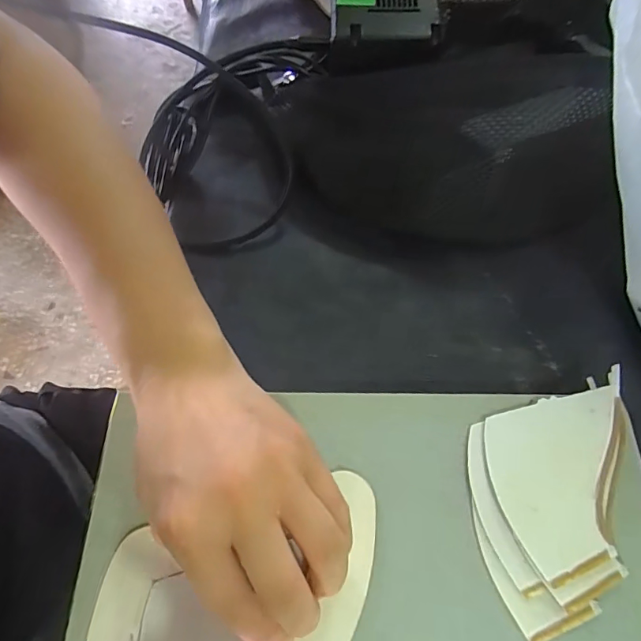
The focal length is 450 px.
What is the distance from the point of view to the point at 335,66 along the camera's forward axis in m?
0.33

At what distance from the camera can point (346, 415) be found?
252mm

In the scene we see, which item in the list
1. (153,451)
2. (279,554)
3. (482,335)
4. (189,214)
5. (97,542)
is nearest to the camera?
(279,554)

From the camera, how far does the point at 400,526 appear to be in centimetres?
22.8

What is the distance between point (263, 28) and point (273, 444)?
0.39 meters

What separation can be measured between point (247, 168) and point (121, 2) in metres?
1.61

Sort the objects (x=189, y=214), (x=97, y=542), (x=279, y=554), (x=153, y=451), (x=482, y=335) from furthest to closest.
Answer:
(x=189, y=214) → (x=482, y=335) → (x=97, y=542) → (x=153, y=451) → (x=279, y=554)

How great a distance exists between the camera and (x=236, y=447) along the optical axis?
19.0 cm

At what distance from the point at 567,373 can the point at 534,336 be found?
0.03m

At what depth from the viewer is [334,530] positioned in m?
0.19

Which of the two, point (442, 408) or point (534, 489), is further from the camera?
point (442, 408)

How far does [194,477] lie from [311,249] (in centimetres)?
18.7

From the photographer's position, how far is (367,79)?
31.7cm

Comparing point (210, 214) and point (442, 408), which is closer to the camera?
point (442, 408)

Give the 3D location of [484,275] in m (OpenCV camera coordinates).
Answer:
(0.112, -0.030, 0.307)

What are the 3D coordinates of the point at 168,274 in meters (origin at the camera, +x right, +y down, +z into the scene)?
(-0.079, -0.024, 0.238)

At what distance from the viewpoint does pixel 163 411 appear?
20.8 cm

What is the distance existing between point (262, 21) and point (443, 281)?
30.1 cm

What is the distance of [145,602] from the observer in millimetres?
215

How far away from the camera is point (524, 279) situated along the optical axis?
30.4 cm

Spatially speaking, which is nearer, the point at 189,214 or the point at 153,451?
the point at 153,451

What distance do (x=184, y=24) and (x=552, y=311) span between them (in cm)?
160.7

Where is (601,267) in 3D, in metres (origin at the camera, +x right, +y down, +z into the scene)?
(0.188, -0.036, 0.298)
